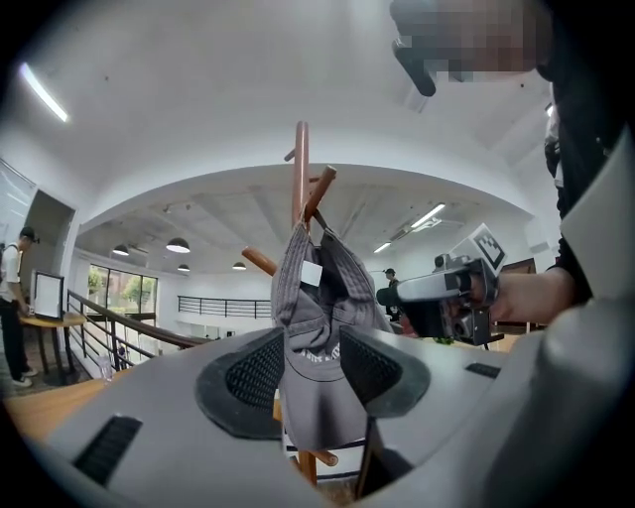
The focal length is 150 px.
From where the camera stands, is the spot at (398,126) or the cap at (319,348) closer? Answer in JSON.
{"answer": "cap at (319,348)"}
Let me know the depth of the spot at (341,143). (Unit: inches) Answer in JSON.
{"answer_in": 39.6}
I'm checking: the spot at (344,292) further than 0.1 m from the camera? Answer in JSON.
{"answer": true}
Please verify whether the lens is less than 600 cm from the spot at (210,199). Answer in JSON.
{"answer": true}
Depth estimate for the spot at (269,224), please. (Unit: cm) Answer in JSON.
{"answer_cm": 409.8}
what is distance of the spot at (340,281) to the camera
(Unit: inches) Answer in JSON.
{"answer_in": 8.6}
